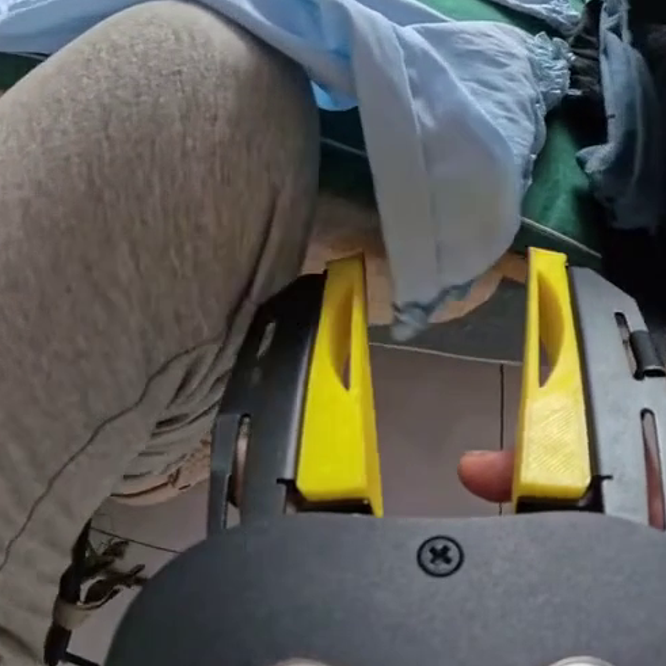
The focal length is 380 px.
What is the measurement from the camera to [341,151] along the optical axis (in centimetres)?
27.8

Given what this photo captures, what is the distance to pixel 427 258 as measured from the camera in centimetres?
25.2

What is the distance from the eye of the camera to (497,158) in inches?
8.14

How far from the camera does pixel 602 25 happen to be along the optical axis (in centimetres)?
34.7

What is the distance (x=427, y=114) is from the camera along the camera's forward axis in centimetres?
19.3

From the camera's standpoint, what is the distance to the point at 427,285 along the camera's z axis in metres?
0.270

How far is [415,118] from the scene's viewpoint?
0.614ft

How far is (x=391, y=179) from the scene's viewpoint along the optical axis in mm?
206
